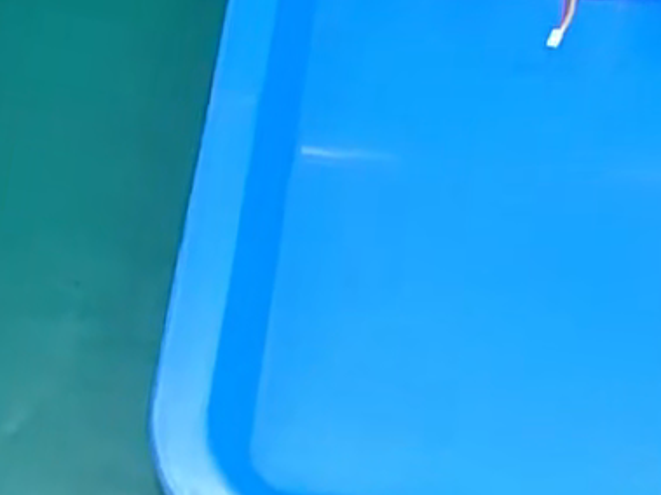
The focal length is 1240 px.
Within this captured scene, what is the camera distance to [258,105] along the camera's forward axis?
0.339 metres

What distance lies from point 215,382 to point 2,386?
6.8 cm

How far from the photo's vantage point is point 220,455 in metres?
0.300

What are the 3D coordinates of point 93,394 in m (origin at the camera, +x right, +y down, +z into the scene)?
(-0.064, 0.040, 0.338)

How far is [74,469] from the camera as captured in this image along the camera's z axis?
0.328 metres

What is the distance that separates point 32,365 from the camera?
34.2 cm

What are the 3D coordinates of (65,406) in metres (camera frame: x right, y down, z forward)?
(-0.071, 0.043, 0.336)

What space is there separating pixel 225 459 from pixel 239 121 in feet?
0.301

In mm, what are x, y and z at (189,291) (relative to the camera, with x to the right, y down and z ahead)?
(-36, 11, 312)

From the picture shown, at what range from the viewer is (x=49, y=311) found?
1.149ft

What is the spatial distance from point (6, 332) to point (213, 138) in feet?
0.263

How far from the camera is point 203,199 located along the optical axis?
0.323 metres

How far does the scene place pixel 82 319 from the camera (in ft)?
1.147

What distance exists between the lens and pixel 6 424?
0.333m

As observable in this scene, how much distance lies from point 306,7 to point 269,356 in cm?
10.9

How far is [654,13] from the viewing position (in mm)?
413
